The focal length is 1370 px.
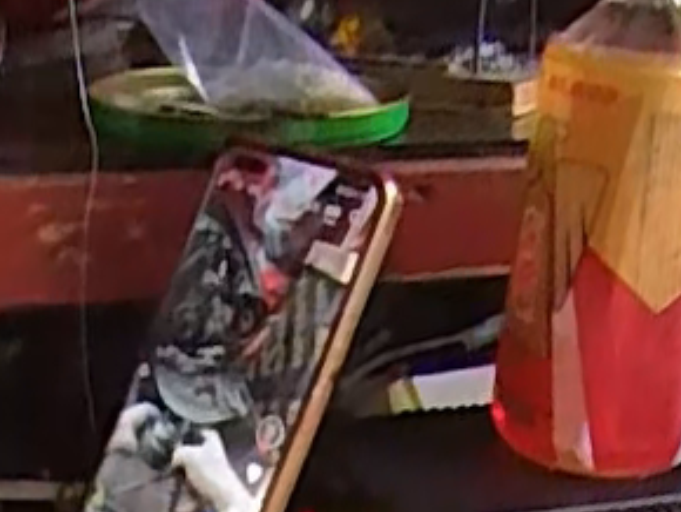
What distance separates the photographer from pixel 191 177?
517mm

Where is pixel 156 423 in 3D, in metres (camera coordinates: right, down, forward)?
(-0.056, 0.051, 0.421)

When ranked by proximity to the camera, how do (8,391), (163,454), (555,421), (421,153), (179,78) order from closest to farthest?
(163,454) → (555,421) → (421,153) → (179,78) → (8,391)

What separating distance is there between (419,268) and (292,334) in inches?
6.23

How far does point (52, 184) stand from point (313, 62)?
15.6 centimetres

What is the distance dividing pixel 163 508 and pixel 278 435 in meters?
0.047

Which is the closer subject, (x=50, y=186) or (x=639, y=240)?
(x=639, y=240)

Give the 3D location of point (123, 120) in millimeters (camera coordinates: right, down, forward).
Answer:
(-85, -53, 550)

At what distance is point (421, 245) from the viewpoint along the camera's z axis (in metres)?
0.541

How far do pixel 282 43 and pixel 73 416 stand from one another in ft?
0.773

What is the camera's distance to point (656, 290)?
453 millimetres

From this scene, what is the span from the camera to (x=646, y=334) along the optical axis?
45.9 cm

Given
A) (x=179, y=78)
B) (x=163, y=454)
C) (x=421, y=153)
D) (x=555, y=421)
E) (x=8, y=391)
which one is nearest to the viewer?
(x=163, y=454)

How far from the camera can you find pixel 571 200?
0.455 meters

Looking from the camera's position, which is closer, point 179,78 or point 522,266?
point 522,266

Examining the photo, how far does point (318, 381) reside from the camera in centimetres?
39.1

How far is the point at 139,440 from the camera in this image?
1.395ft

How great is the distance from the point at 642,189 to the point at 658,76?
0.125 feet

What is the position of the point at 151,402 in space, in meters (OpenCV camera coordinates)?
(-0.059, 0.046, 0.429)

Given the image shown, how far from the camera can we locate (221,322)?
41.8 cm

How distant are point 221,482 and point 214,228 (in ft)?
0.282

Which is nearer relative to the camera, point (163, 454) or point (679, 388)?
point (163, 454)

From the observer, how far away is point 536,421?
475 millimetres
